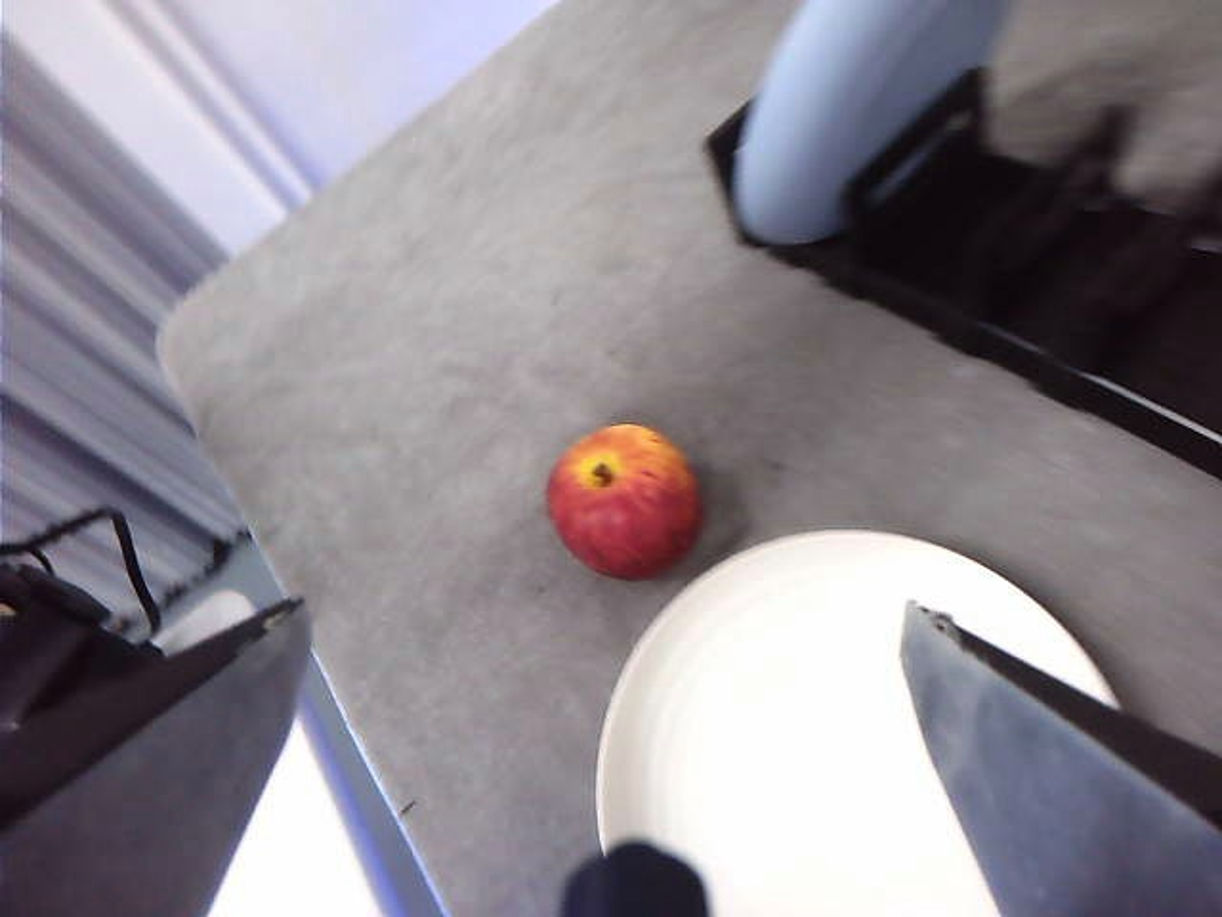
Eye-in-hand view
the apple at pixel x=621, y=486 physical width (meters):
0.070
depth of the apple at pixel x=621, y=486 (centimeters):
39.7
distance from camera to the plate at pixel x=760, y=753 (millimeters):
367
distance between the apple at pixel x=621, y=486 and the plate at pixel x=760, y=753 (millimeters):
131
